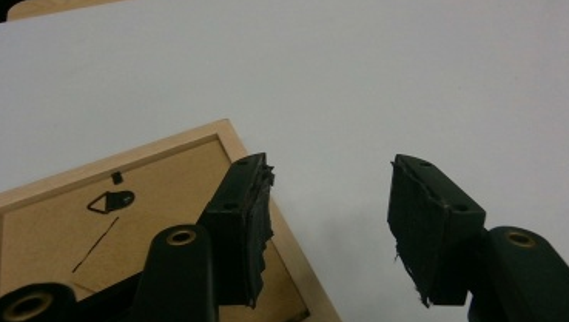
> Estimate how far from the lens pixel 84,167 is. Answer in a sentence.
From the viewpoint of this photo, pixel 84,167 is 16.9 cm away.
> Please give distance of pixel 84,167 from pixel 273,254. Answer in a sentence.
The direct distance between pixel 84,167 and pixel 273,254 works out to 10.6 cm.
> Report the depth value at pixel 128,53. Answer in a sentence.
The picture puts pixel 128,53 at a depth of 28.4 cm.
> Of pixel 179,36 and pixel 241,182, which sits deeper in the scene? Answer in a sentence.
Comparing how far pixel 179,36 and pixel 241,182 are from the camera, the farther is pixel 179,36.
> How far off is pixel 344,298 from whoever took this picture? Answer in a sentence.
The distance between the lens and pixel 344,298 is 14.9 cm.
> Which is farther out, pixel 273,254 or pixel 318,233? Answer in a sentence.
When pixel 273,254 and pixel 318,233 are compared by camera distance, the farther is pixel 318,233.
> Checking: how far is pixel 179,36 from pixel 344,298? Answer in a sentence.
distance from pixel 179,36 to pixel 344,298 is roughly 25.6 cm
